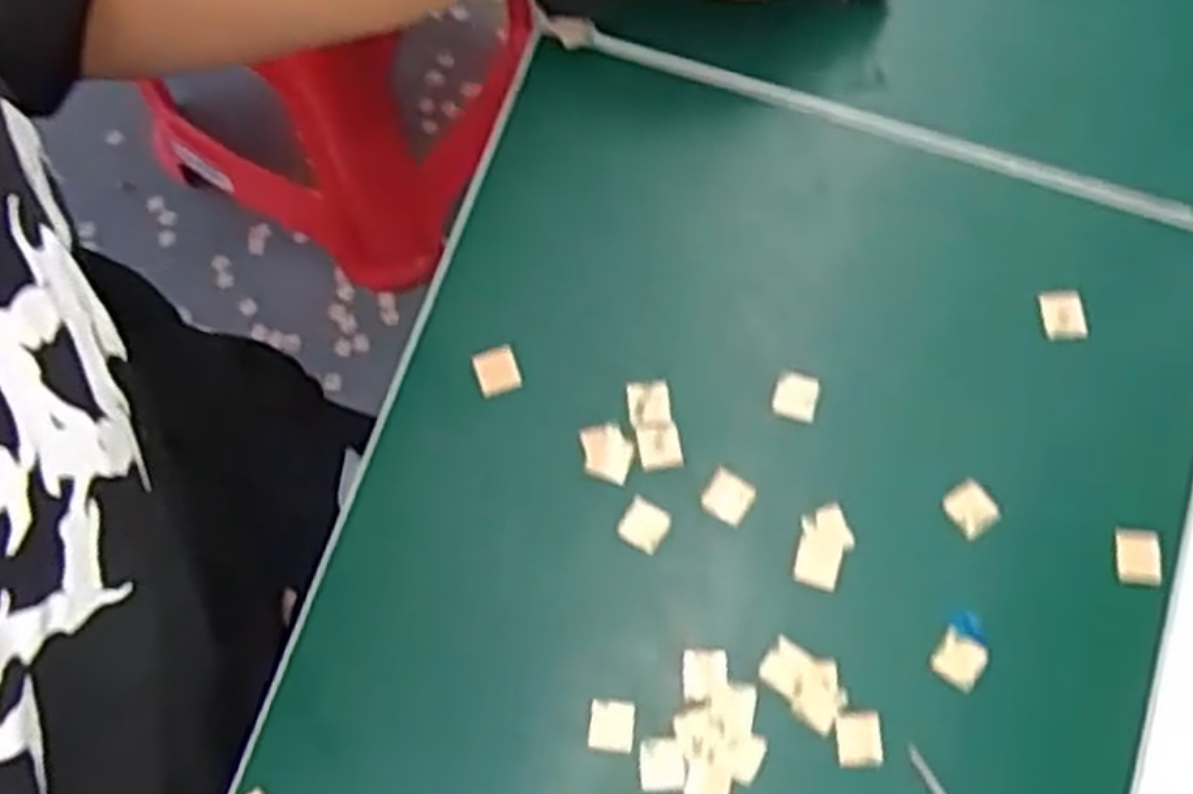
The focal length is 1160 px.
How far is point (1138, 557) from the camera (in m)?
0.423
